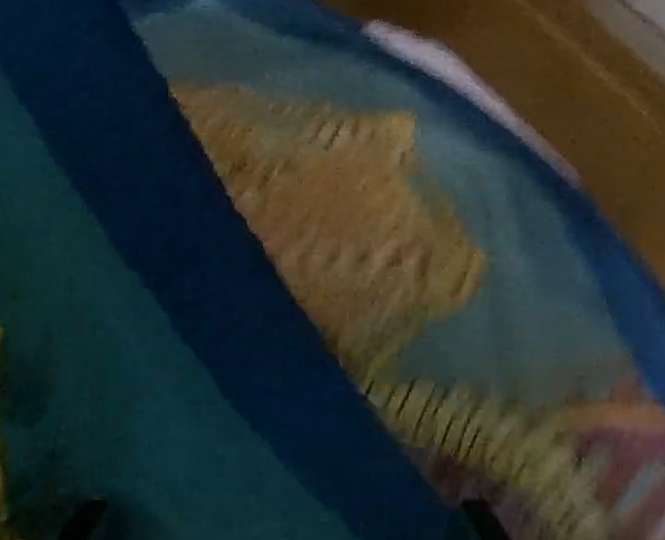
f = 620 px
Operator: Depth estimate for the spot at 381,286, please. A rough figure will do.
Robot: 22cm
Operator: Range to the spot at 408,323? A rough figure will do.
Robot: 21cm
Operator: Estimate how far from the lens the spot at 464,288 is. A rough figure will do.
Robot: 22cm
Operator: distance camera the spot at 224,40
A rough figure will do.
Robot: 31cm
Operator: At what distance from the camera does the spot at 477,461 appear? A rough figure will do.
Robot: 18cm
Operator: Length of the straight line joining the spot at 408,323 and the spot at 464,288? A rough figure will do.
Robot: 3cm
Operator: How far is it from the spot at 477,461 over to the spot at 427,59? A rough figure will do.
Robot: 21cm
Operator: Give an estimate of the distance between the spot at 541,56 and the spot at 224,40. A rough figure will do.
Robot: 17cm
